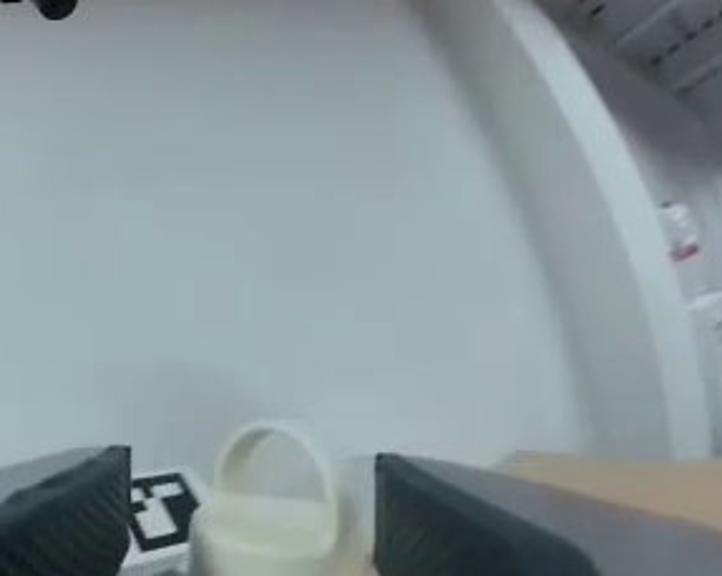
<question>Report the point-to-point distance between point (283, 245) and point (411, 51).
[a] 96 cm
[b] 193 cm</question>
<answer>[a] 96 cm</answer>
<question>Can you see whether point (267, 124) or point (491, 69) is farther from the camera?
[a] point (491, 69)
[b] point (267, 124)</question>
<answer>[a] point (491, 69)</answer>
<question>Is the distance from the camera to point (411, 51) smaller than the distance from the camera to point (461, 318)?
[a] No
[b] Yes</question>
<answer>[a] No</answer>
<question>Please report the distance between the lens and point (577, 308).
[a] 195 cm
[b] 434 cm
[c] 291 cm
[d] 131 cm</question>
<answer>[d] 131 cm</answer>
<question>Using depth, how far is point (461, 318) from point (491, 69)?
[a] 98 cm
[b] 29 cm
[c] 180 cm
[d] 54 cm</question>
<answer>[a] 98 cm</answer>
